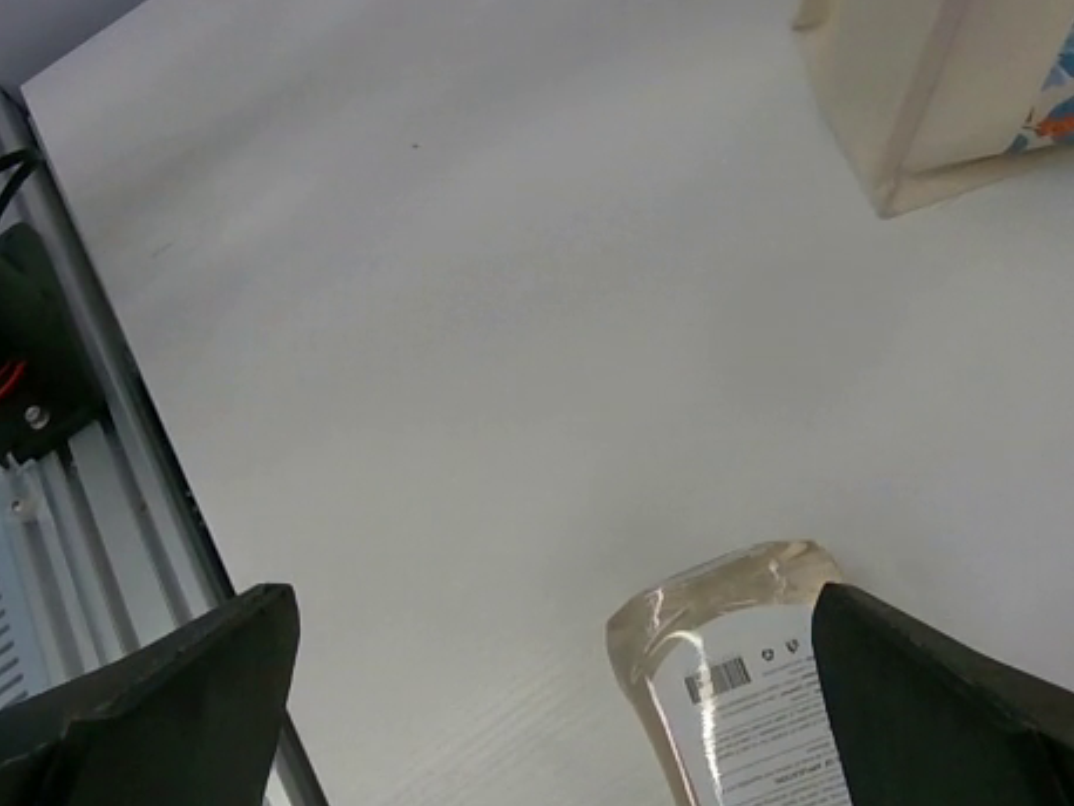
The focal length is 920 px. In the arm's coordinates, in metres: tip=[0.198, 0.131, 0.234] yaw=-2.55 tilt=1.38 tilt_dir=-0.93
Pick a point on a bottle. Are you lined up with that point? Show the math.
Bottle: at (711, 652)
Going straight down, the gripper lands at: (699, 799)
Error right in the image ≈ 0.008 m
Error up in the image ≈ 0.049 m
Image right, in the arm's axes = (cos(yaw), sin(yaw)) = (cos(-2.55), sin(-2.55)) = (-0.830, -0.558)
Image up, in the arm's axes = (-sin(yaw), cos(yaw)) = (0.558, -0.830)
Move = error right × image right + error up × image up = 0.008 × (-0.830, -0.558) + 0.049 × (0.558, -0.830) = (0.021, -0.045) m
Goal = tip + move = (0.198, 0.131) + (0.021, -0.045) = (0.219, 0.086) m
Distance to move = √(0.021² + (-0.045)²) = 0.050 m
Lined up (within 0.02 m)? 0.050 ≥ 0.02, so no
